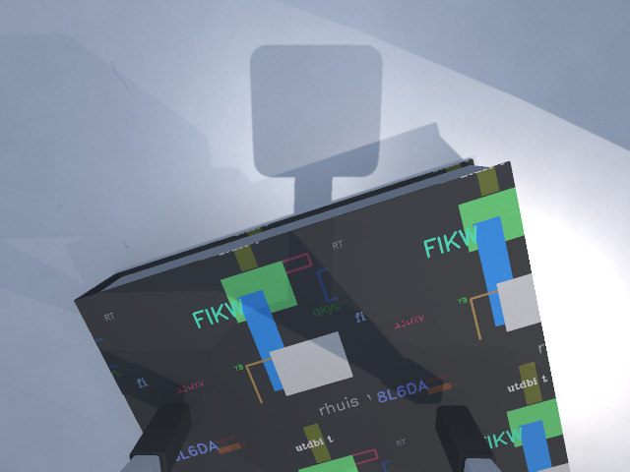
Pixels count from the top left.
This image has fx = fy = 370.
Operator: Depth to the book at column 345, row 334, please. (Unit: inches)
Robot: about 5.0 in
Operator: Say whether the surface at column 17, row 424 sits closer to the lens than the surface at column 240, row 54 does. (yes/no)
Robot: no
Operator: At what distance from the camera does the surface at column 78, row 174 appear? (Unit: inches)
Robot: about 5.6 in
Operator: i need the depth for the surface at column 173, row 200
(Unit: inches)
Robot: about 5.7 in
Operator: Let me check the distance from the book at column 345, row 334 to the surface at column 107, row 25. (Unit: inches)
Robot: about 5.4 in
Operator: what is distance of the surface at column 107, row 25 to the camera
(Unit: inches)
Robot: about 5.1 in
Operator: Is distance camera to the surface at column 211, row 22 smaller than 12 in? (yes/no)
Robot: yes
